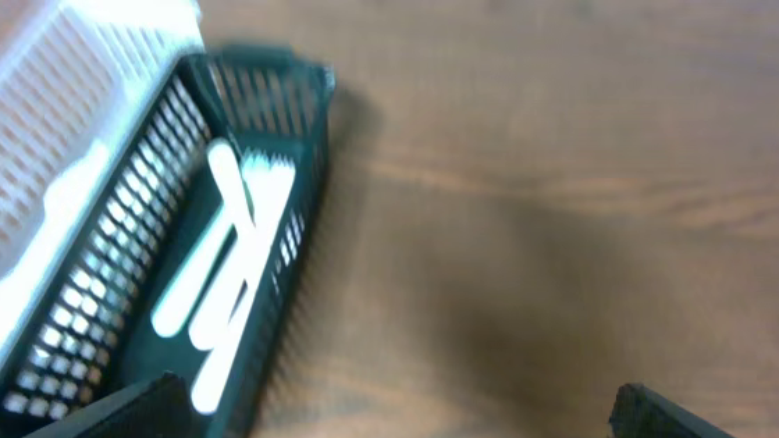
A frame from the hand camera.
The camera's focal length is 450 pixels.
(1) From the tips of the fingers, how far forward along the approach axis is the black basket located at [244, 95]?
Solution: 31 cm
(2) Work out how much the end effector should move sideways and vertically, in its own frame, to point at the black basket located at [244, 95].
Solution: Left 13 cm; up 3 cm
